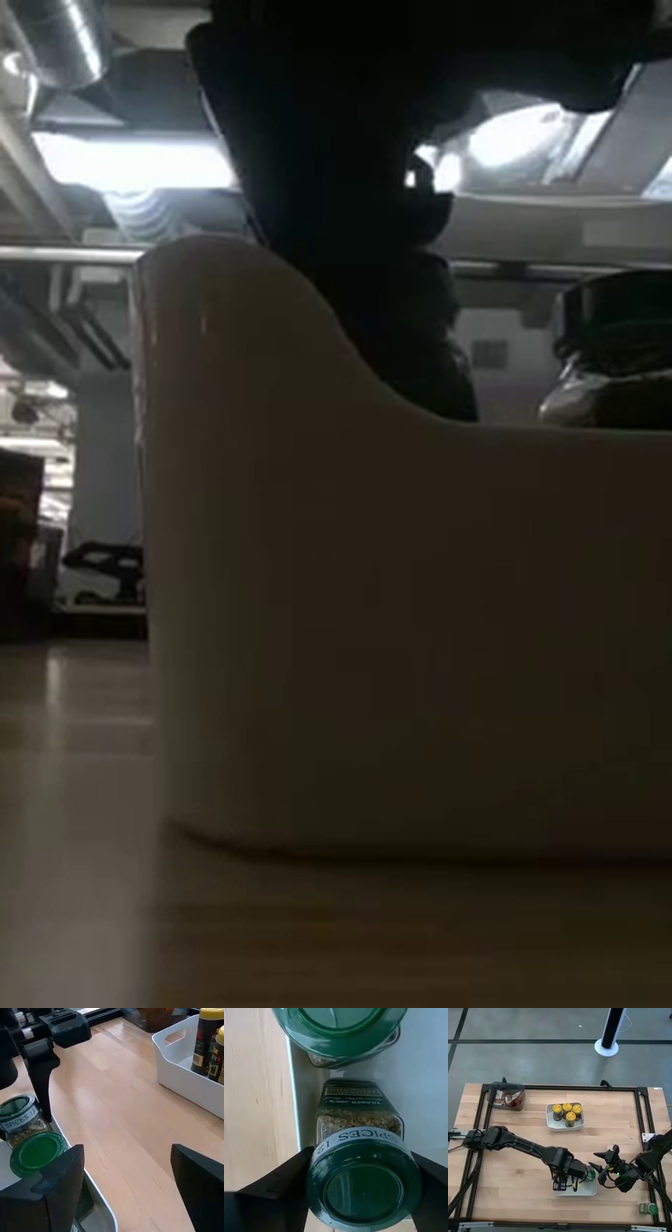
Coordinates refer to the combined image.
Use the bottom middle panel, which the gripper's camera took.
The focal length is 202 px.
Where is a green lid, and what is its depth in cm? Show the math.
Pixel: (363, 1190)
Opposite edges: (307, 1184), (421, 1184)
Apparent size = 421 − 307 = 114 px
Physical size ≈ 4.1 cm
Depth = focal length × physical size / apparent size = 202 × 4.1 / 114 = 7.3 cm
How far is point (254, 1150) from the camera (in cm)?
19.2
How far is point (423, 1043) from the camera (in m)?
0.16
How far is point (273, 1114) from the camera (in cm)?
18.2
